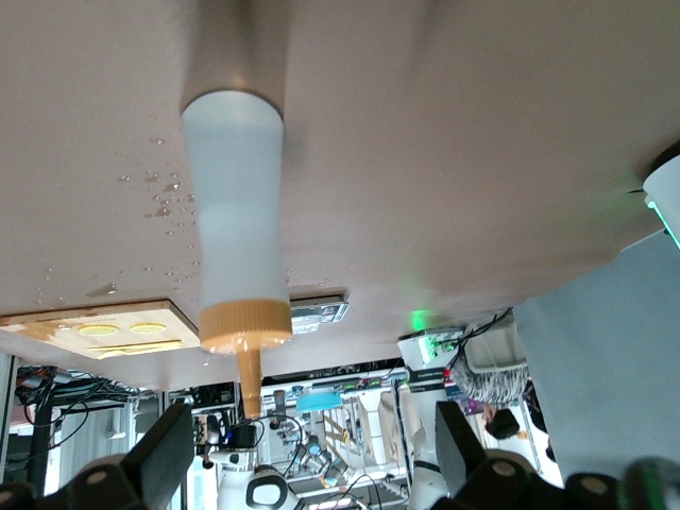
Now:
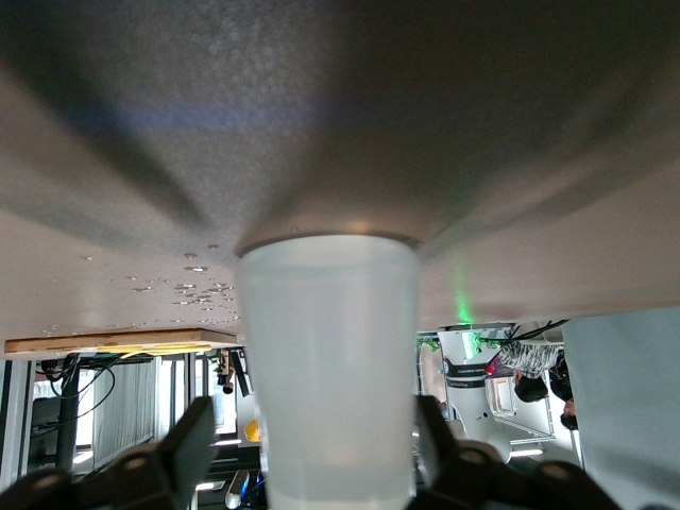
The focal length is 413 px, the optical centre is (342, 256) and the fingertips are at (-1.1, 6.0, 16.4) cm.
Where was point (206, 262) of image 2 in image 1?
[163, 130]
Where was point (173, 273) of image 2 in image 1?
[142, 148]
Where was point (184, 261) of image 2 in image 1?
[148, 127]
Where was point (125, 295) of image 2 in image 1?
[106, 197]
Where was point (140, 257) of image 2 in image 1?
[113, 111]
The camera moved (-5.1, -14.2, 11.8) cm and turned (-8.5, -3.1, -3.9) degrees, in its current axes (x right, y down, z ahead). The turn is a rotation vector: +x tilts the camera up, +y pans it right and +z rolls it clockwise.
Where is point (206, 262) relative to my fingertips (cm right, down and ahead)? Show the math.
Same point in image 1: (163, 130)
Lens distortion: small
Without the rotation = (163, 130) rotated by (8.5, 3.1, 3.9) degrees = (190, 51)
Shift in y = 51 - 262 = -211 px
Pixels from centre = 51 - 256 = -205 px
Depth = (focal length · move down - pixels from centre · move ahead) / shift = (413 · (-14.2) - (-205) · 11.8) / (-211) = (-5864.6 - (-2419)) / (-211) = -3445.6 / (-211) = 16.3 cm
Right of the camera = (x - centre x) · depth / focal length = (206 - 342) · 16.3 / 413 = -5.4 cm
Down from the camera = (y - centre y) · depth / focal length = (262 - 256) · 16.3 / 413 = 0.2 cm
Offset = (right, down, depth) - fingertips = (-5.4, 0.2, 16.3) - (-1.1, 6.0, 16.4) = (-4.3, -5.8, -0.1) cm
Between the fingers? no
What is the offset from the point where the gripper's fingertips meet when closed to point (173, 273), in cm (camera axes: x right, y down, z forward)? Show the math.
Same point in image 1: (142, 148)
Lens distortion: small
Without the rotation = (142, 148) rotated by (8.5, 3.1, 3.9) degrees = (169, 70)
Shift in y = 70 - 273 = -203 px
Pixels from centre = 70 - 256 = -186 px
Depth = (focal length · move down - pixels from centre · move ahead) / shift = (413 · (-14.2) - (-186) · 11.8) / (-203) = (-5864.6 - (-2194.8)) / (-203) = -3669.8 / (-203) = 18.1 cm
Right of the camera = (x - centre x) · depth / focal length = (173 - 342) · 18.1 / 413 = -7.4 cm
Down from the camera = (y - centre y) · depth / focal length = (273 - 256) · 18.1 / 413 = 0.7 cm
Offset = (right, down, depth) - fingertips = (-7.4, 0.7, 18.1) - (-1.1, 6.0, 16.4) = (-6.3, -5.3, 1.7) cm
Between the fingers? no
